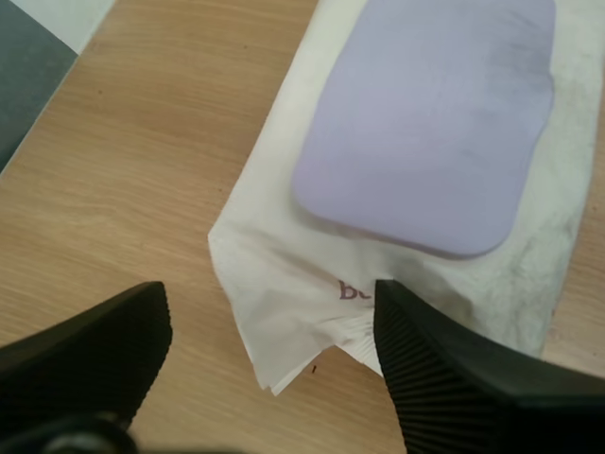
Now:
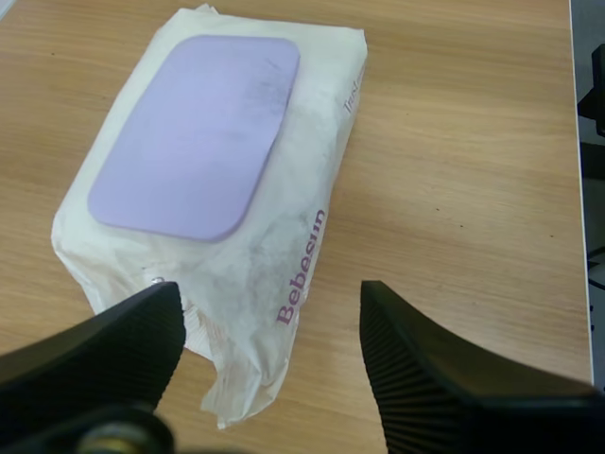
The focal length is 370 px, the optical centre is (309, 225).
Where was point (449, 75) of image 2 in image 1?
out of view
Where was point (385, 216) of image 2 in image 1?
hidden
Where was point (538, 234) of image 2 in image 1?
out of view
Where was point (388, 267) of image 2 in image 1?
[587, 262]
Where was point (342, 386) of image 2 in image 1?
hidden
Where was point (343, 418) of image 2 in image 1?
hidden
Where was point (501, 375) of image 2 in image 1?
on the gripper
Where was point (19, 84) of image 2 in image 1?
[160, 32]
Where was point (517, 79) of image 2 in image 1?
out of view
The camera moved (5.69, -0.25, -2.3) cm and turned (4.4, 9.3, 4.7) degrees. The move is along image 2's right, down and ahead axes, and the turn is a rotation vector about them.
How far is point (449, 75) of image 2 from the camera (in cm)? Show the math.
Match in image 1: out of view, so can't triangulate
Depth ≈ 26.3 cm
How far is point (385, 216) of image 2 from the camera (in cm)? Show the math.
Match in image 1: hidden, so can't triangulate
Depth ≈ 22.2 cm
